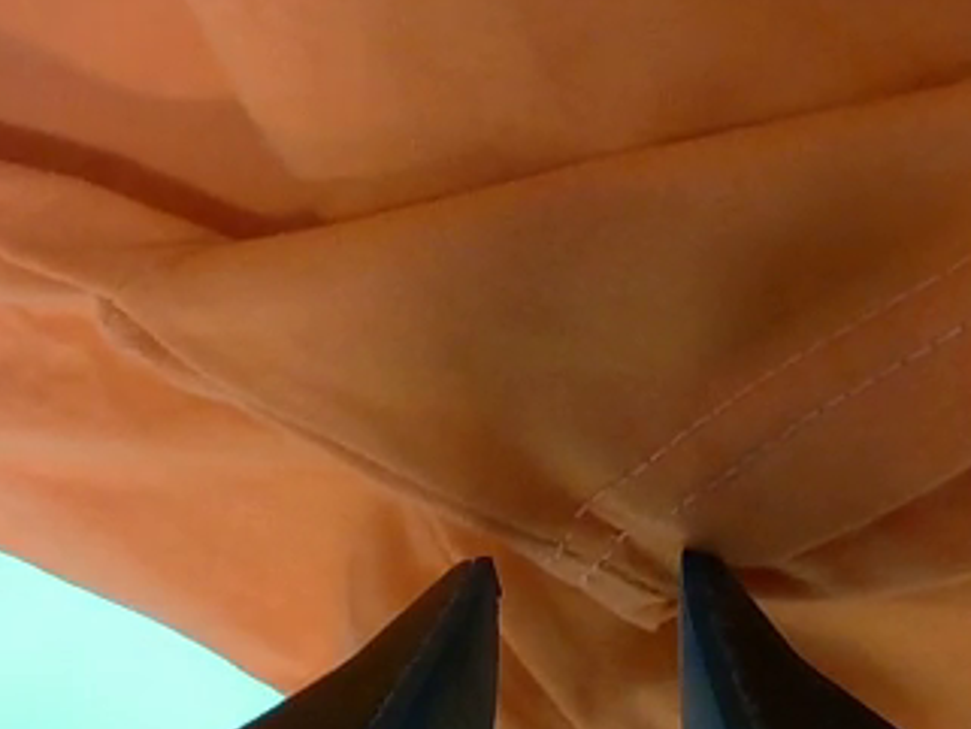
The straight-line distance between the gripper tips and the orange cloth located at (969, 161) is 2.7 inches.
